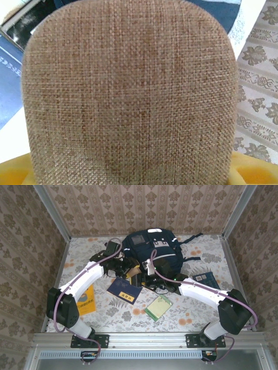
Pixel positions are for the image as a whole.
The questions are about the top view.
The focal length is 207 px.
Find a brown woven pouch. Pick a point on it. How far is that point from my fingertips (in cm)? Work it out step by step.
Where the fingertips would meet: pixel (132, 156), depth ~ 9.4 cm
Brown woven pouch: pixel (129, 101), depth ~ 5.6 cm
Ahead = object depth - fingertip depth = 5.6 - 9.4 = -3.8 cm
Right of the fingertips ~ -0.2 cm
Down from the fingertips ~ -2.9 cm
Straight-line distance = sqrt(ahead**2 + right**2 + down**2) = sqrt((-3.8)**2 + (-0.2)**2 + (-2.9)**2) = 4.8 cm
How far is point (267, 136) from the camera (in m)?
0.62
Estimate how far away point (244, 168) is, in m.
0.07
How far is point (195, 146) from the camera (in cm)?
5.9
